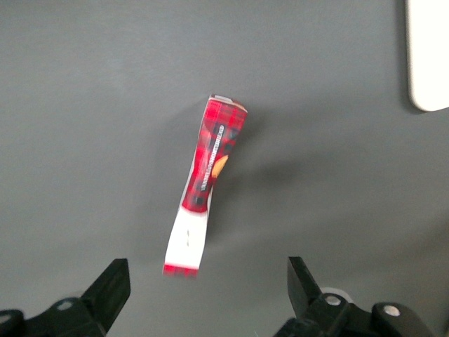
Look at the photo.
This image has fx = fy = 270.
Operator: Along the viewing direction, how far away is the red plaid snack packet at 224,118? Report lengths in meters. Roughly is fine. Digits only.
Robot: 0.27
